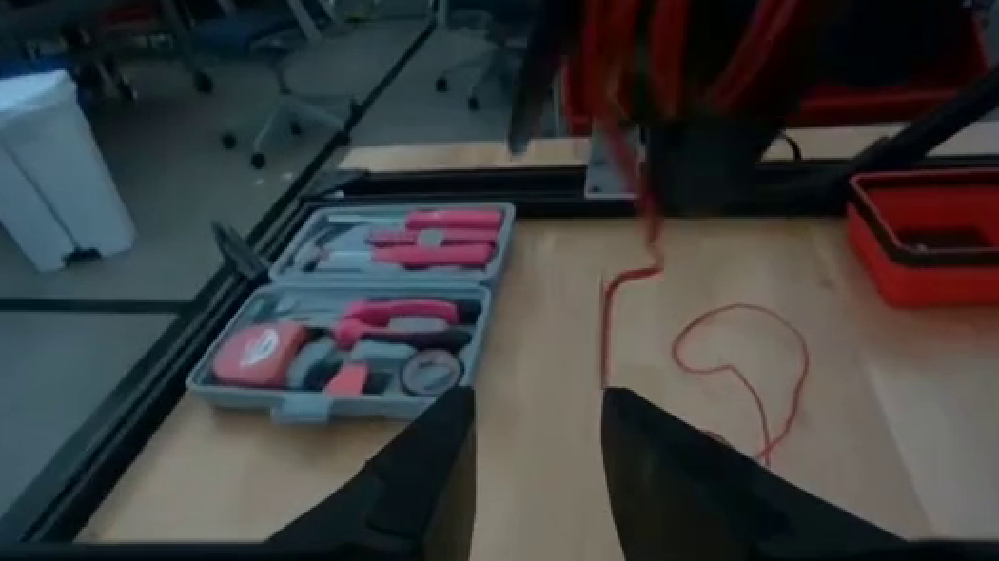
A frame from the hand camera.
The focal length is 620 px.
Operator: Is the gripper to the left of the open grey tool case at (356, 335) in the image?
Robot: Nope
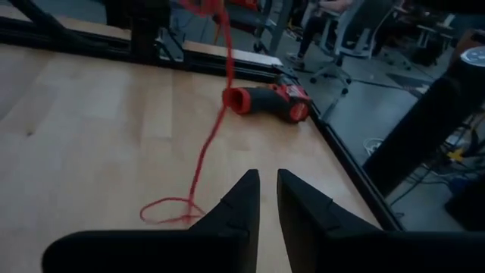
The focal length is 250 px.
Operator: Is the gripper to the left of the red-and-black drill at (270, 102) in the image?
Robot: Yep
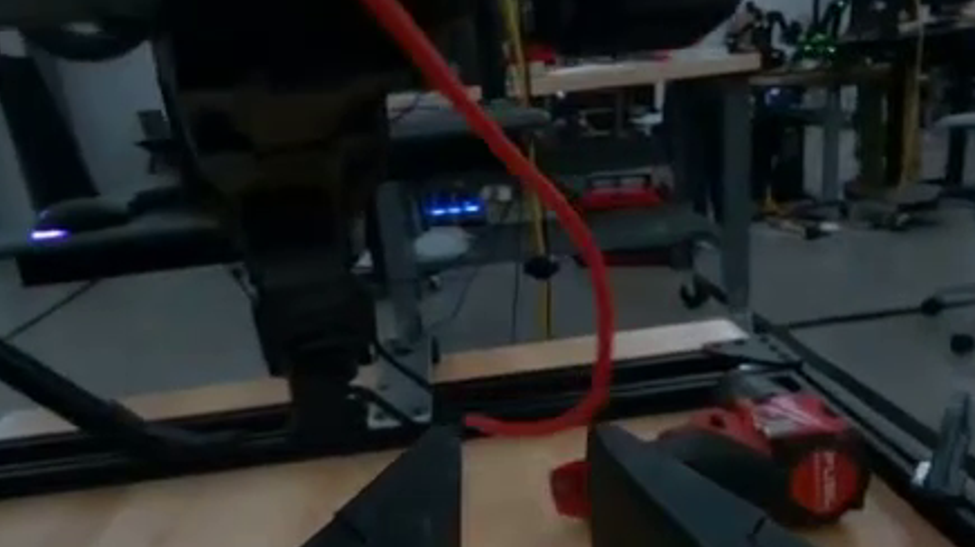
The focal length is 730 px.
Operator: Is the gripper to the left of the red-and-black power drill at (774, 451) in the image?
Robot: Yep
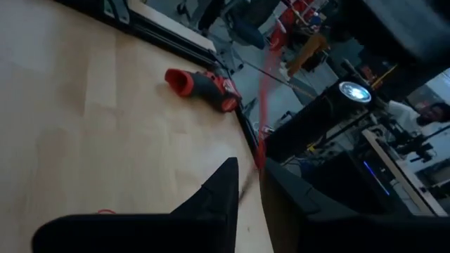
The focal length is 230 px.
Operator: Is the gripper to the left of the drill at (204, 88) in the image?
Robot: Nope
